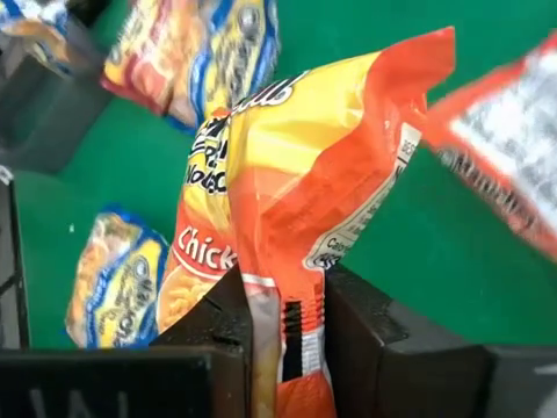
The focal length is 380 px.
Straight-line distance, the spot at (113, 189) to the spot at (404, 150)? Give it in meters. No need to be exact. Best guess: 0.38 m.
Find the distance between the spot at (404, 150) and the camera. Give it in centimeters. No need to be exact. 9 cm, roughly.
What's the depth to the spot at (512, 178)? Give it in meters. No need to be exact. Its depth is about 0.20 m.
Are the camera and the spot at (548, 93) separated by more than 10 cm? yes
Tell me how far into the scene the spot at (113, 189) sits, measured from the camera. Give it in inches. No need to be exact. Depth: 16 in.
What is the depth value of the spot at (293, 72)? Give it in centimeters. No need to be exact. Estimated at 32 cm.
